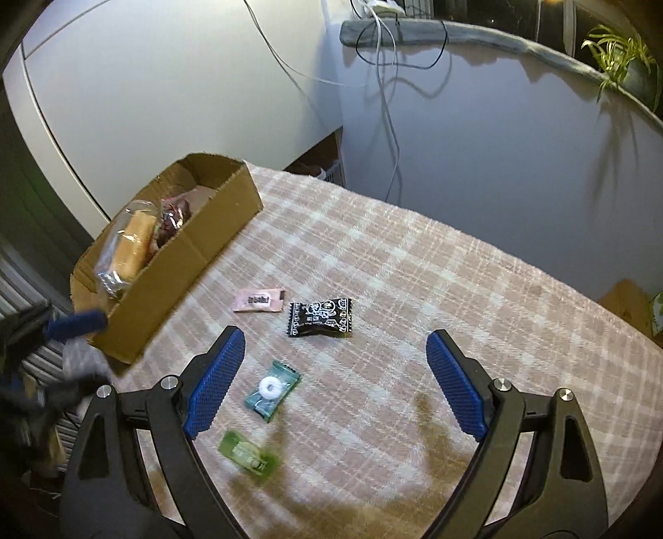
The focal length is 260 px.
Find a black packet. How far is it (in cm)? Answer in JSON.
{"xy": [321, 316], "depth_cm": 19.1}
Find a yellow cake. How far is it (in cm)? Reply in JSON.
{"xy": [129, 245], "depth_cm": 18.8}
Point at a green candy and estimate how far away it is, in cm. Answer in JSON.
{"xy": [248, 452], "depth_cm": 13.7}
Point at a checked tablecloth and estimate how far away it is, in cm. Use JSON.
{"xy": [414, 269], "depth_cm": 21.5}
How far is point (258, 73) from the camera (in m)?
0.388
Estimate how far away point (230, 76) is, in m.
0.346
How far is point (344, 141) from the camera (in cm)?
72.2
